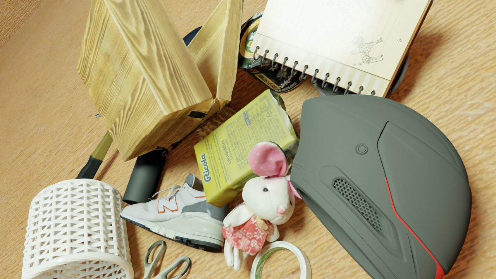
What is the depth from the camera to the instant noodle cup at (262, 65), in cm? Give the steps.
Edges: (242, 24), (285, 92)
Physical size across the view ≈ 15.3 cm
Size in pixels = √((285 - 242)² + (92 - 24)²) = 80 px
Focal length ≈ 360 px
Distance = focal length × physical size / size in pixels = 360 × 15.3 / 80 = 68.8 cm
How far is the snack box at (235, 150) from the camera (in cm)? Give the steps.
Edges: (202, 183), (289, 118)
Physical size across the view ≈ 17.7 cm
Size in pixels = √((289 - 202)² + (183 - 118)²) = 109 px
Distance = focal length × physical size / size in pixels = 360 × 17.7 / 109 = 58.5 cm
